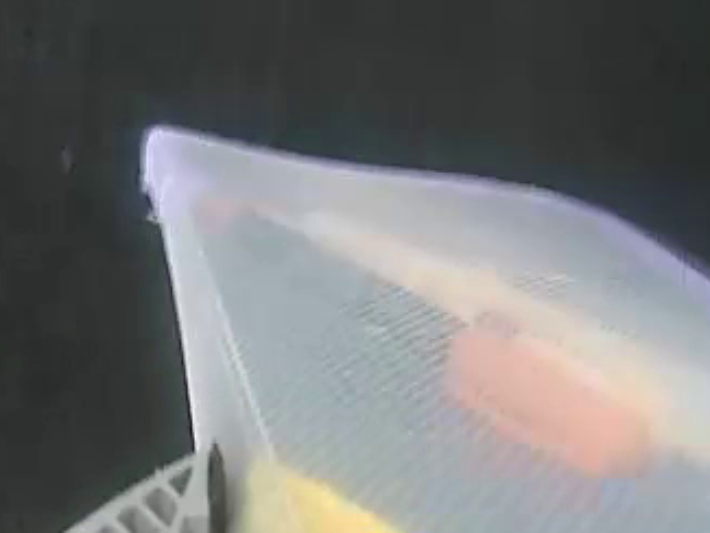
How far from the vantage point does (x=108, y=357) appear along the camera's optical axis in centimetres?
27.5

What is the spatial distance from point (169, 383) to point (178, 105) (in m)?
0.08

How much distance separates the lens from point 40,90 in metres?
0.28

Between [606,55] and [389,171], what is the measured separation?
7.5 cm

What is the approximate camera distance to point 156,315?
0.28m

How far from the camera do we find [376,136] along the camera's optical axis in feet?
0.96

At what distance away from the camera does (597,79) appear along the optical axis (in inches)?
11.96

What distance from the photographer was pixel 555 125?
0.986ft

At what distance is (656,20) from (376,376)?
17.5cm

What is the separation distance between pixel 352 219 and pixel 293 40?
6.7 centimetres

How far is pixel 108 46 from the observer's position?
0.28m

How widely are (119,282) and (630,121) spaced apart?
0.16 metres

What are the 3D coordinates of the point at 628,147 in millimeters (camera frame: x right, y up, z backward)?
(82, 36, -304)

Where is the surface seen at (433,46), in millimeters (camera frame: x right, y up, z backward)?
(23, 64, -297)

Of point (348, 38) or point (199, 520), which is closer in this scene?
point (199, 520)

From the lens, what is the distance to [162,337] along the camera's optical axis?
0.28m

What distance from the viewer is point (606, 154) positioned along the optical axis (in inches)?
11.90

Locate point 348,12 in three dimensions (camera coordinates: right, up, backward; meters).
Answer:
(-0.002, 0.074, -0.294)

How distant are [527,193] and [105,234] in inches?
4.88
